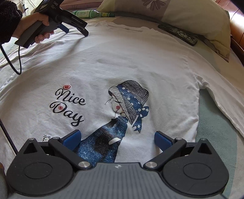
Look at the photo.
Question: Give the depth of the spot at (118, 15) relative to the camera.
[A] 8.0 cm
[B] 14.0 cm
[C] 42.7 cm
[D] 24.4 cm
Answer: [C]

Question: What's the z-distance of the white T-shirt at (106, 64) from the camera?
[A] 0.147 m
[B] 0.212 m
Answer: [B]

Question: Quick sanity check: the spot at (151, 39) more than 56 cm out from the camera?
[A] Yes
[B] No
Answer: [B]

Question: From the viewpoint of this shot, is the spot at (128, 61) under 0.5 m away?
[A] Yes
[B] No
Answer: [A]

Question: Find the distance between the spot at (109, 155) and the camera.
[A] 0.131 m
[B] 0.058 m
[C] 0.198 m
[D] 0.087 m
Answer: [A]

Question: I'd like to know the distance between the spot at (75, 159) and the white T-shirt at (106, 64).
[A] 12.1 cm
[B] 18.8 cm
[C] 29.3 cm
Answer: [B]

